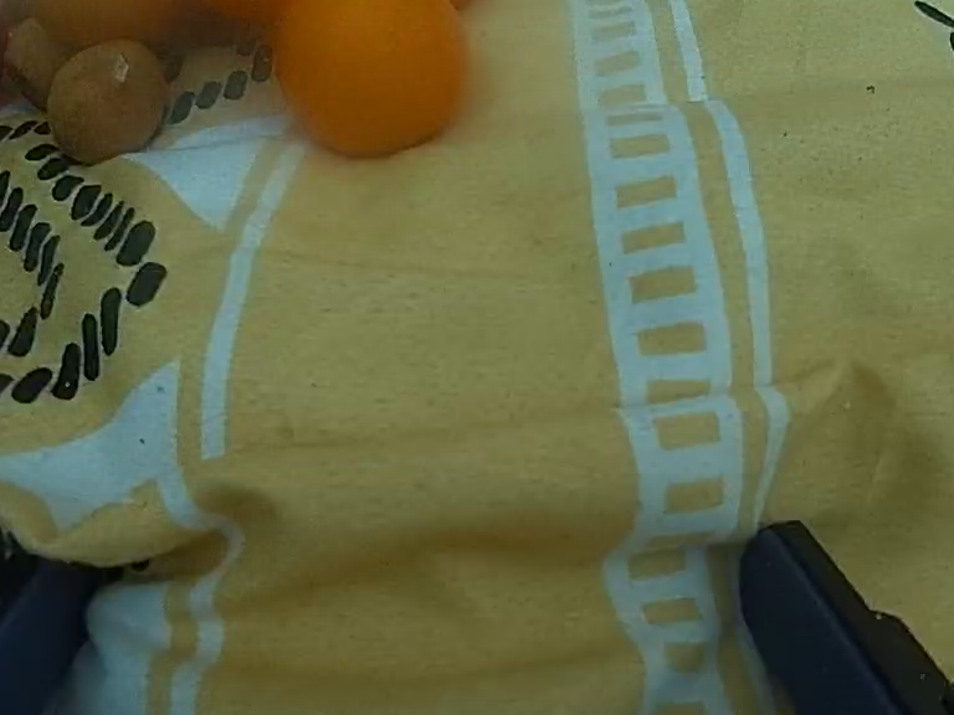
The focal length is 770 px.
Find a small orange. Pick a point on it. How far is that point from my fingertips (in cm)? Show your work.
Where the fingertips would meet: at (410, 538), depth ~ 12.9 cm
Small orange: at (372, 55), depth ~ 12.7 cm
Forward = object depth - fingertip depth = 12.7 - 12.9 = -0.2 cm
Right of the fingertips ~ -0.7 cm
Down from the fingertips ~ -8.4 cm
Total distance = sqrt(forward**2 + right**2 + down**2) = sqrt((-0.2)**2 + (-0.7)**2 + (-8.4)**2) = 8.4 cm
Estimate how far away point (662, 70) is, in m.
0.140
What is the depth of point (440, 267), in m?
0.115
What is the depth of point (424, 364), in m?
0.102
